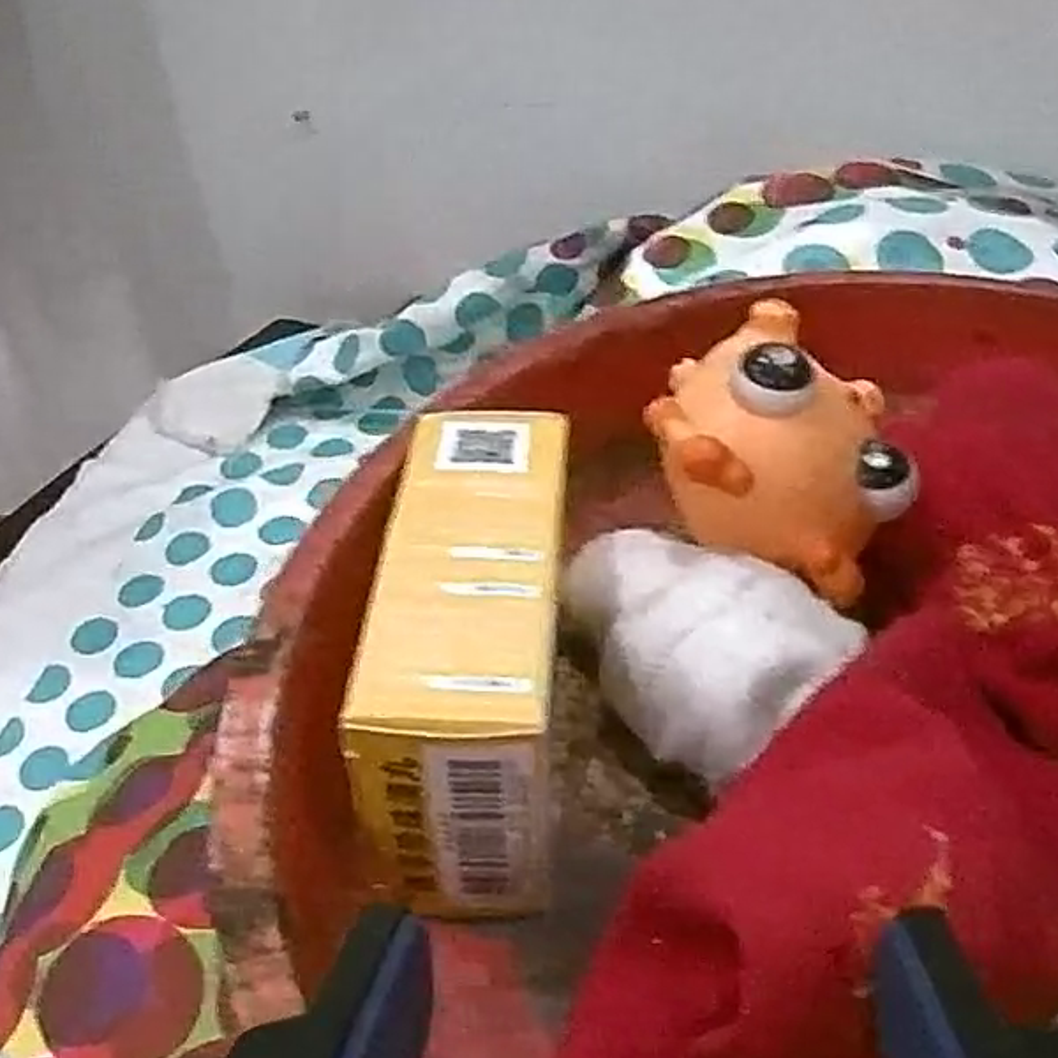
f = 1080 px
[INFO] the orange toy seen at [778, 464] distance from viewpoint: 20.9 centimeters
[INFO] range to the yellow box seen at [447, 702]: 15.9 centimeters
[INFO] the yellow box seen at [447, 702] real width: 3.1 centimeters
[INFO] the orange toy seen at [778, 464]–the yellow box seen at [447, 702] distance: 8.7 centimeters
